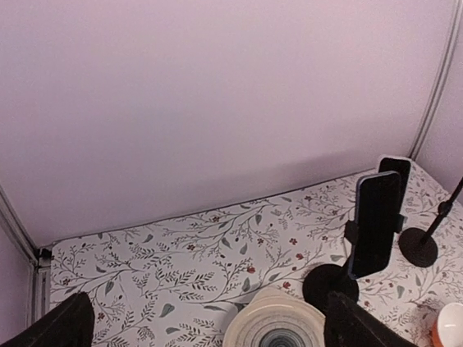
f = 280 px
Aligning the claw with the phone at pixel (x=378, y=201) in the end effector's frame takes 21.1 centimetres to the right and 7.6 centimetres down.
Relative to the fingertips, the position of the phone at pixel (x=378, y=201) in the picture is higher.
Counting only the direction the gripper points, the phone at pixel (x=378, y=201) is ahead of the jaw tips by 19.5 centimetres.
